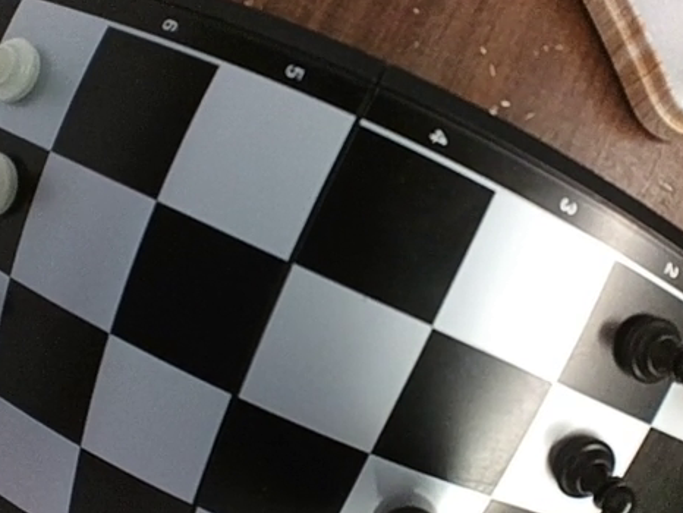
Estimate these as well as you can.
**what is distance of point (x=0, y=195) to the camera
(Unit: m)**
0.099 m

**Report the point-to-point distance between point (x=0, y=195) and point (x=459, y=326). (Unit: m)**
0.111 m

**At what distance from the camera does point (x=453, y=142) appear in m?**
0.099 m

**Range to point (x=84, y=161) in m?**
0.101 m

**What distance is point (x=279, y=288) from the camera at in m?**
0.101 m

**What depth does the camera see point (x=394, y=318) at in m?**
0.101 m

